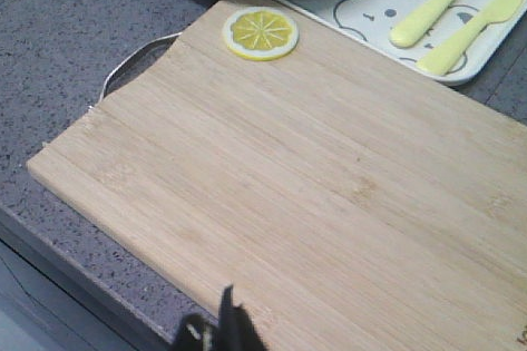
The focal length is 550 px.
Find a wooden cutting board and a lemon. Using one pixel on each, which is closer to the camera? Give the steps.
Wooden cutting board: pixel (379, 214), depth ≈ 34.4 cm
Lemon: pixel (260, 33), depth ≈ 42.4 cm
Compare the depths: 34.4 < 42.4
Answer: wooden cutting board
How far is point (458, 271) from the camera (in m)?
0.32
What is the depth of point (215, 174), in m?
0.36
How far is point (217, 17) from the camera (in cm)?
43.7
